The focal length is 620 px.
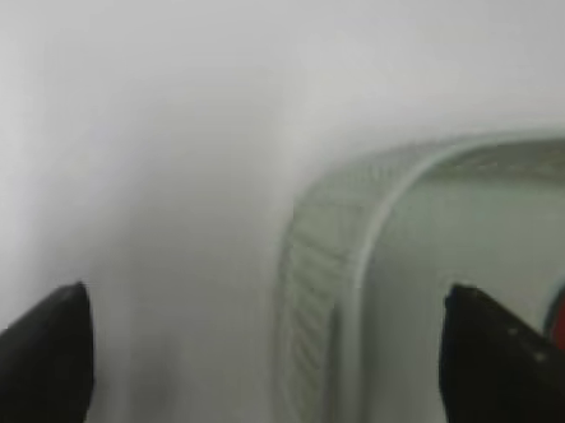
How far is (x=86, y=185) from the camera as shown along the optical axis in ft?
0.69

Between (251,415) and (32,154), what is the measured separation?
121mm

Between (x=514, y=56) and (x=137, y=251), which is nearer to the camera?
(x=137, y=251)

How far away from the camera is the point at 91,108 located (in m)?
0.21

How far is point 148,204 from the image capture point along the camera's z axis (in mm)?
217

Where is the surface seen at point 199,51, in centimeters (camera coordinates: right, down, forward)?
(-2.9, -5.6, 21.7)

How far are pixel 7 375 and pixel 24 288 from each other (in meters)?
0.13

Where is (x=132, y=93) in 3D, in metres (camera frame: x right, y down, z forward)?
(-0.052, -0.041, 0.212)

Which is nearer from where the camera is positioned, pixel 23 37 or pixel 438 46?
pixel 23 37

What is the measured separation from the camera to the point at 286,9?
22.4 cm

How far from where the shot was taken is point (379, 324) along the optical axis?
244mm

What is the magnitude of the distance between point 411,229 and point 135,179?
106 mm

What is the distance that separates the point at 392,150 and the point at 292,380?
0.307 ft

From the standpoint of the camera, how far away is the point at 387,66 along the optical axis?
0.783 feet

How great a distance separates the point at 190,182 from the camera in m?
0.22

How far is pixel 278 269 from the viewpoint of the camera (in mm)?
233

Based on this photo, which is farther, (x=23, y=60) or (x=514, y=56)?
(x=514, y=56)
